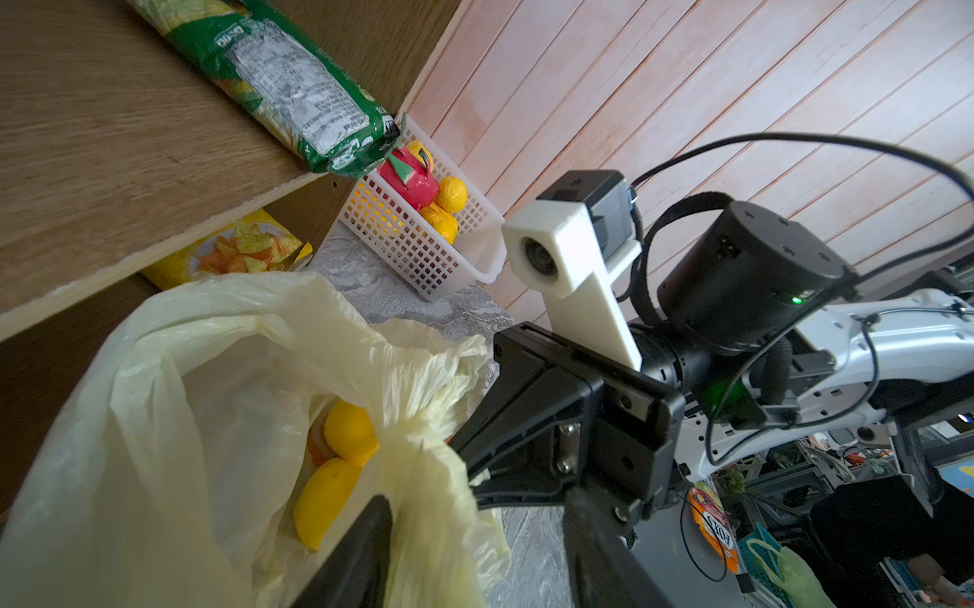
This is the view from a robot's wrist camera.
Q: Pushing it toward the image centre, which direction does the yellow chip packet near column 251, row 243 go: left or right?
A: right
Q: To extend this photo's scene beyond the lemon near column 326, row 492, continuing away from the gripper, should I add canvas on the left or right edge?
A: left
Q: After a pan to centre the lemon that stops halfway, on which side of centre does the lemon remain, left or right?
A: left
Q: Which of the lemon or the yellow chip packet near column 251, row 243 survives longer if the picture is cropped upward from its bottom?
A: the yellow chip packet
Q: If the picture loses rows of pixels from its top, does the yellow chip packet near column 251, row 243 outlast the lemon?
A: no
